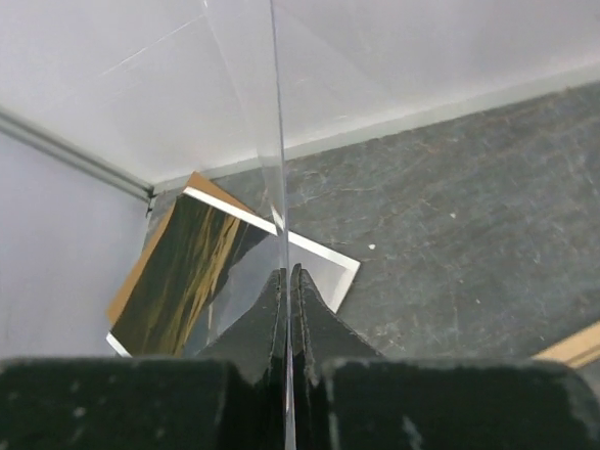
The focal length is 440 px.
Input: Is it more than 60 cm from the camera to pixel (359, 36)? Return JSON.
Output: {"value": false}
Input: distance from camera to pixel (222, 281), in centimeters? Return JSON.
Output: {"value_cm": 63.8}
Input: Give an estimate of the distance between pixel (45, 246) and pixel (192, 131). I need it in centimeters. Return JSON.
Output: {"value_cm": 32.2}
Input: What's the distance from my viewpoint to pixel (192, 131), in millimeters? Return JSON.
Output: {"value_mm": 681}
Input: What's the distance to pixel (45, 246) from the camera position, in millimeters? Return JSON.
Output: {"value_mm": 732}
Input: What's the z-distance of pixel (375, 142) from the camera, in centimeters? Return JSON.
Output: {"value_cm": 57.4}
